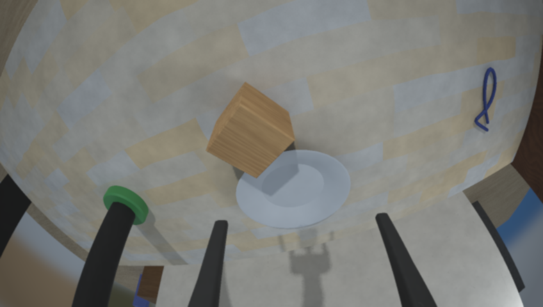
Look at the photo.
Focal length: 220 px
Need depth of the cube at x=251, y=132 from the camera. [cm]
Answer: 18.1 cm
How long would a straight line from the spot at pixel x=341, y=280 to the spot at pixel x=363, y=109 be? [cm]
Answer: 60.4 cm
How far away from the viewer does the plate at x=294, y=190 sit? [cm]
Answer: 30.6 cm
Seen from the camera, which is farther off, the spot at pixel x=137, y=119 or the spot at pixel x=341, y=280?
Answer: the spot at pixel x=341, y=280
How far back from the lens is the spot at pixel x=154, y=87? [cm]
Answer: 20.7 cm
What is the depth value of the spot at pixel x=363, y=109? [cm]
Answer: 23.5 cm
